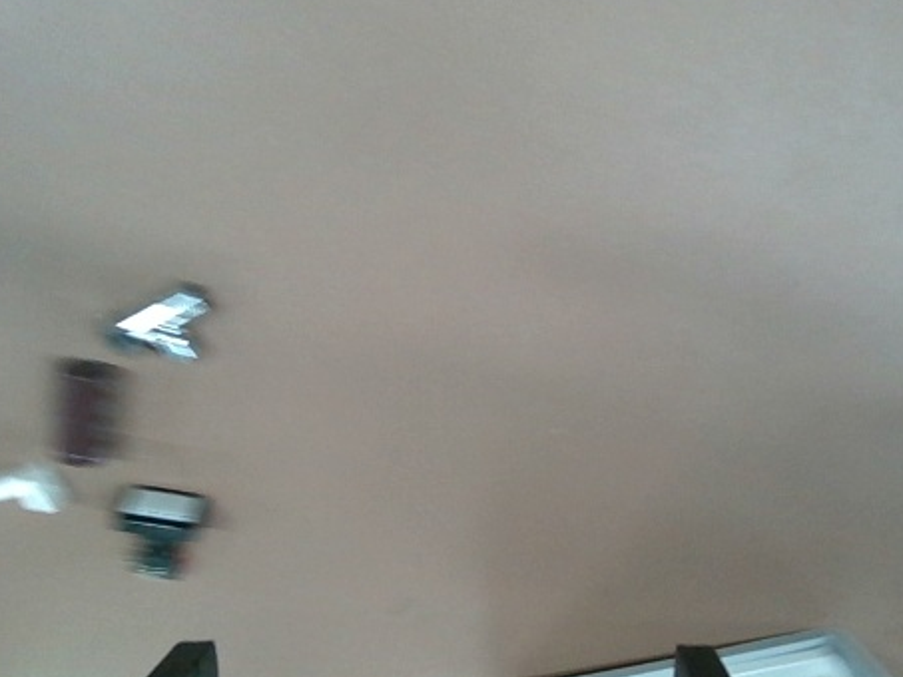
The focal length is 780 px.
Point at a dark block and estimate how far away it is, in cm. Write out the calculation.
Pixel: (86, 411)
Opposite edges: (90, 359), (90, 466)
Apparent size = 466 - 359 = 107 px
Real size: about 6.7 cm
Distance from the camera = focal length * real size / apparent size = 780 * 6.7 / 107 = 48.8 cm
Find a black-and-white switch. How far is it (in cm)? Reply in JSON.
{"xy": [160, 518], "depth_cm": 48.9}
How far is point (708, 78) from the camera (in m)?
0.460
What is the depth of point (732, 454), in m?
0.557
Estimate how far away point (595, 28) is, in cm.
44.3
